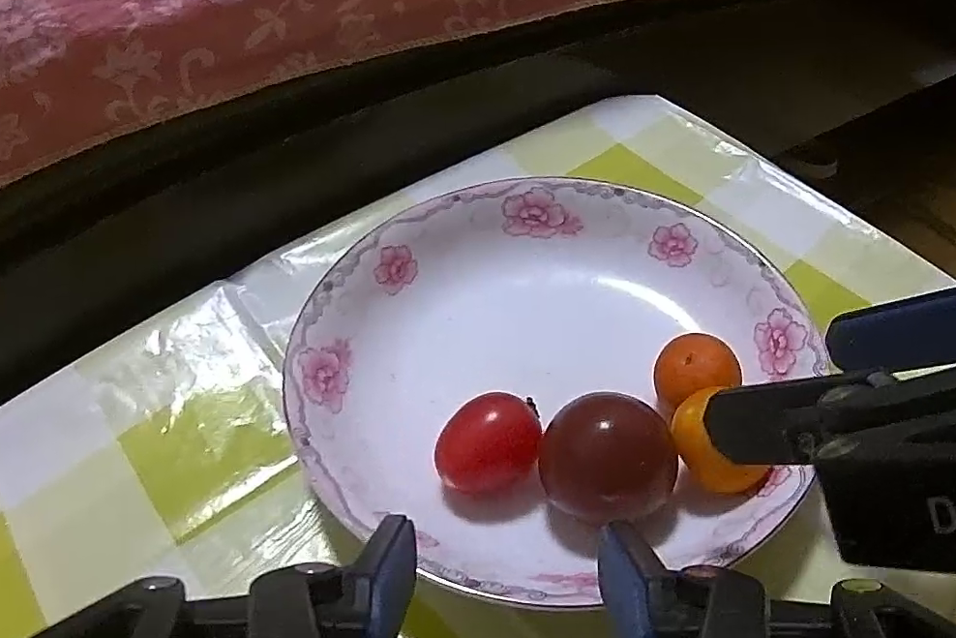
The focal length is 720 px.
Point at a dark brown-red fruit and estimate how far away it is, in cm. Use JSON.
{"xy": [605, 457], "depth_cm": 20.2}
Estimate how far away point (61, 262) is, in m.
0.254
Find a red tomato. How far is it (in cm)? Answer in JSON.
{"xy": [487, 448], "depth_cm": 21.5}
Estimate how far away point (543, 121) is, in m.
0.375
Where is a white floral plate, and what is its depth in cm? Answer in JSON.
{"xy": [546, 291], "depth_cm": 28.9}
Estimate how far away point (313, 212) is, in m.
0.319
